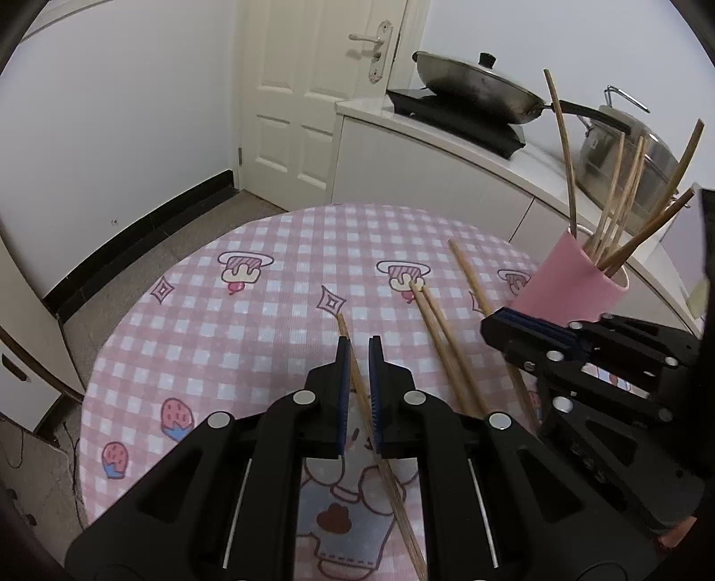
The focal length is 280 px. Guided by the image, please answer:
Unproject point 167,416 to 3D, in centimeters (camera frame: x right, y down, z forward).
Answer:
(-12.8, 9.4, 13.2)

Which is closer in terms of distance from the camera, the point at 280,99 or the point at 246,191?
the point at 280,99

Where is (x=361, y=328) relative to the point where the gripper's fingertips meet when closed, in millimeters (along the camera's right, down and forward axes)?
(1, 6, 83)

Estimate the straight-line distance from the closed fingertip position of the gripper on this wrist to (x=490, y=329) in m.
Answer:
0.069

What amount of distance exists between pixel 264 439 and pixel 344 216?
0.274 meters

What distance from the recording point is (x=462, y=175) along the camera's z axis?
16.68 inches

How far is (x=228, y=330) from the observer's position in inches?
7.46

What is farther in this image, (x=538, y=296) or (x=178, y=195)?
(x=178, y=195)

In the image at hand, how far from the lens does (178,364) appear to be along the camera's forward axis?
16.0 centimetres

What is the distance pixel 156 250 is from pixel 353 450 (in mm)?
1417

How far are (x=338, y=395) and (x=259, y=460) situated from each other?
36mm

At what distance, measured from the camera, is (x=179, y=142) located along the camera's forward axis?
106.7 centimetres

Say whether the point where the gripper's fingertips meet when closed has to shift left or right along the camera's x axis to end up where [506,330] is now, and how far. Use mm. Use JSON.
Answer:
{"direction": "right", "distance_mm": 73}

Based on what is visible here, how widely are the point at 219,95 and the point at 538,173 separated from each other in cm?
148.1

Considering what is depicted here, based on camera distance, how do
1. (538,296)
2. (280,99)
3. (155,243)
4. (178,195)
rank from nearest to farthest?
(538,296)
(280,99)
(155,243)
(178,195)

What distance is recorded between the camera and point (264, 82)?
3.353 feet

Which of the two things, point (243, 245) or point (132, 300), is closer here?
point (243, 245)

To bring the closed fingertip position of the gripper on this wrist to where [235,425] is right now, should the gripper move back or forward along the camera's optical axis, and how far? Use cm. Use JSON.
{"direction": "back", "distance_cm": 6.5}

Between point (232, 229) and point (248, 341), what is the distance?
1282mm

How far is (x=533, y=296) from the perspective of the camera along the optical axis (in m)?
0.212

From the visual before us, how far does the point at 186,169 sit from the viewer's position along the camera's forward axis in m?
1.203

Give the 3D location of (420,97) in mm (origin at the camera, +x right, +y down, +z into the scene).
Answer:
(117, -343, 445)

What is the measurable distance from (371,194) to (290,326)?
40.2 centimetres

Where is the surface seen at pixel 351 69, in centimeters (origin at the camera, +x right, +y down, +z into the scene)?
(-3.1, -76.4, 82.2)

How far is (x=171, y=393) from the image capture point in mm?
145

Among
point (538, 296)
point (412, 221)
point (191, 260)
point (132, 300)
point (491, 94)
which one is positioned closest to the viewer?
point (538, 296)

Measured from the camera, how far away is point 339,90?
899 millimetres
